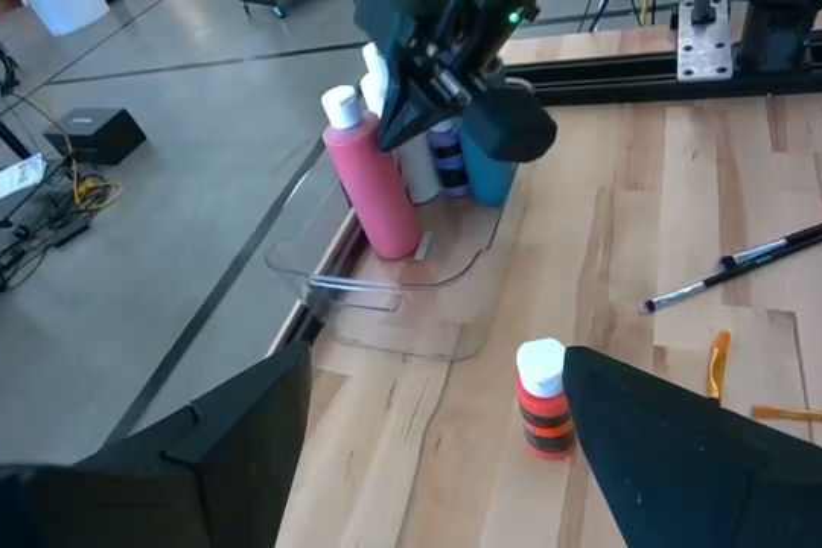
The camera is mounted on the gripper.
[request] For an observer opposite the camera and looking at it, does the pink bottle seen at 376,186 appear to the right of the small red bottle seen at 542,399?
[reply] Yes.
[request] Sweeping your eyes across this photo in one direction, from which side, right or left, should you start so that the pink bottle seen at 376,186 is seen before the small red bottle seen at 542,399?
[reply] Left.
